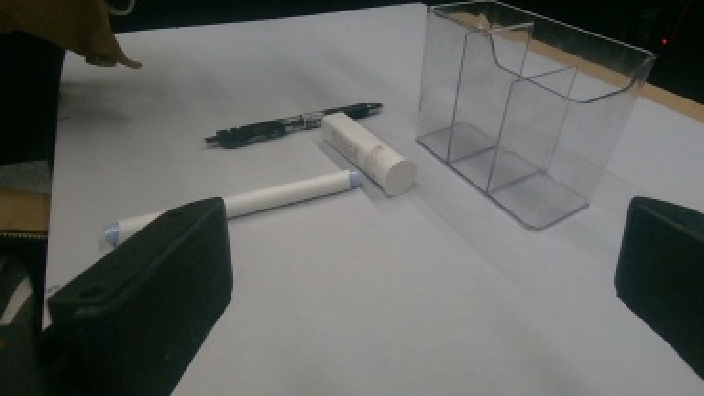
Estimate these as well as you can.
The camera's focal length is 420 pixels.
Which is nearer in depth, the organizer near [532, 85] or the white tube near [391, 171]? The organizer.
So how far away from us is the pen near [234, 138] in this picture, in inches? 12.1 inches.
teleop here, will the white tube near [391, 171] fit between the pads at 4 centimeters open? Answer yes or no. Yes.
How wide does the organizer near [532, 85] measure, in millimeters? 128 millimeters.
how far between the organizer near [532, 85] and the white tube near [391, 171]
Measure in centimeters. 9.5 centimeters.
